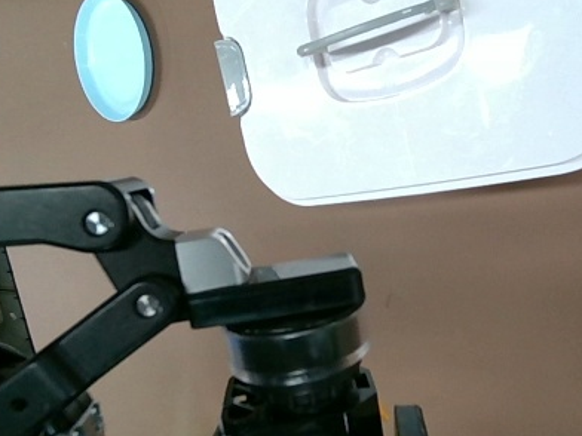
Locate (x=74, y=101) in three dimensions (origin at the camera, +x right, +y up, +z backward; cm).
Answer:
(-36.0, 19.6, -101.8)

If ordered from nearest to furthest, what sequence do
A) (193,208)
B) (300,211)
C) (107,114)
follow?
(300,211), (193,208), (107,114)

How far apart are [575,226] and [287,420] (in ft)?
1.419

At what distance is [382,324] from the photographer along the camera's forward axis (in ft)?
2.155

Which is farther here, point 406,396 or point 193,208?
point 193,208

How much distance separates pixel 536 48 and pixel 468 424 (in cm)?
43.3

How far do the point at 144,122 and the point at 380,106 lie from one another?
0.555 m

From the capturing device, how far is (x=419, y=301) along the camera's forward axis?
2.014 feet

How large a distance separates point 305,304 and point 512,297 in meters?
0.469

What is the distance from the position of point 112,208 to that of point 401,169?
32.2 cm

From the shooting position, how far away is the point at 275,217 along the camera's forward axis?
740 mm

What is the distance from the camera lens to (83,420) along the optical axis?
0.134 meters

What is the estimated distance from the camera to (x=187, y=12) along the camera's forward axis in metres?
0.770

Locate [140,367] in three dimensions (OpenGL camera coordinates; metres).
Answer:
(-0.268, -0.269, -1.067)

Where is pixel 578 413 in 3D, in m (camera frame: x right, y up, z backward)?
(0.273, -0.186, -0.514)

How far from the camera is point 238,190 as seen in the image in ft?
2.557

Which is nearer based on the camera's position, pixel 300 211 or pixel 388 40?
pixel 388 40

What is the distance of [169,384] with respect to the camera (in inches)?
39.83

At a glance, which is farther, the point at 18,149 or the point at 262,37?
the point at 18,149

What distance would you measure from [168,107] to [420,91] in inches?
20.79

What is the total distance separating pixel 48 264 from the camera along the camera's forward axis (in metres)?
1.239

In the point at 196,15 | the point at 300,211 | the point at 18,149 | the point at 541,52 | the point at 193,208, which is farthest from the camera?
the point at 18,149

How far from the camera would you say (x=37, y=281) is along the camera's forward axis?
1295mm
